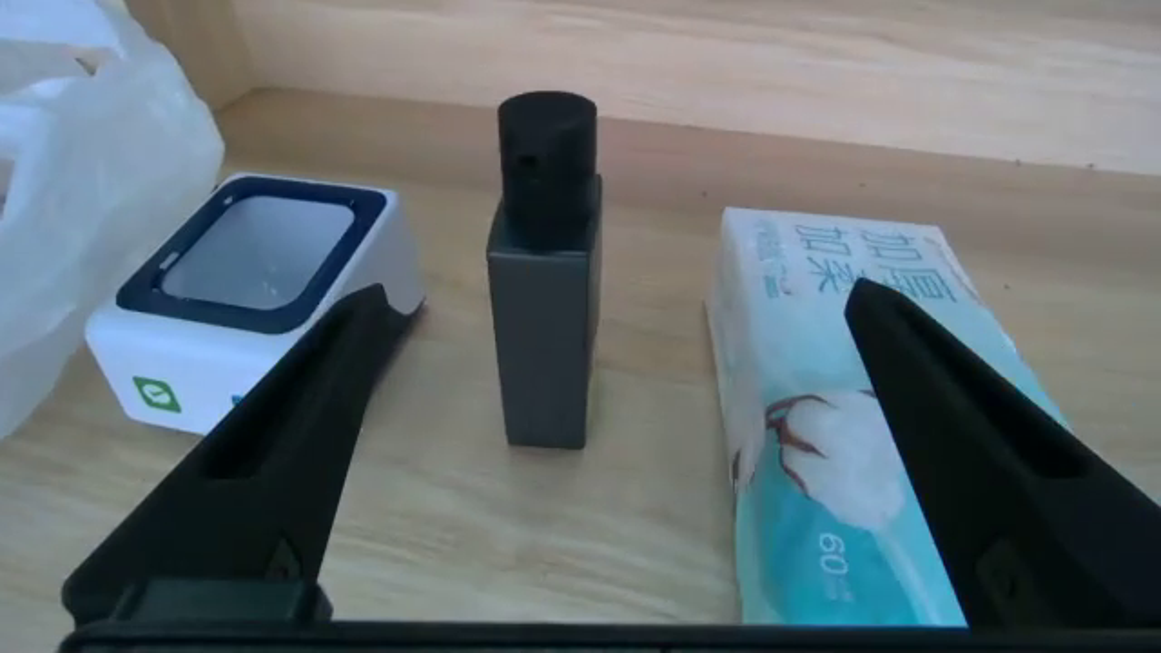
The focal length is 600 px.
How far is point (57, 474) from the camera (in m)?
0.243
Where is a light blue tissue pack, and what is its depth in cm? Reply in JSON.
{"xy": [799, 363], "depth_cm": 20.2}
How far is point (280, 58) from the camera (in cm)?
53.8
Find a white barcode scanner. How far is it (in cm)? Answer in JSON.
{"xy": [254, 274], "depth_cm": 25.3}
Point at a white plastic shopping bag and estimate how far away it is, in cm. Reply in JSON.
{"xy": [75, 216], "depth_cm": 22.8}
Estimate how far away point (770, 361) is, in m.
0.204
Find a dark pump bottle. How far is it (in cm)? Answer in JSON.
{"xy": [545, 311], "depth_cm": 19.1}
